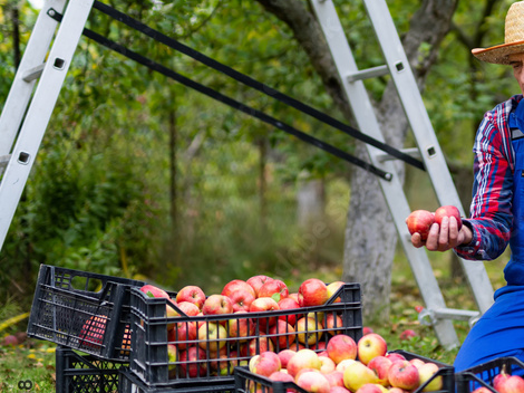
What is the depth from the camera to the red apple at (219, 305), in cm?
354.7
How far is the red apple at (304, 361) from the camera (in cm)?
319.5
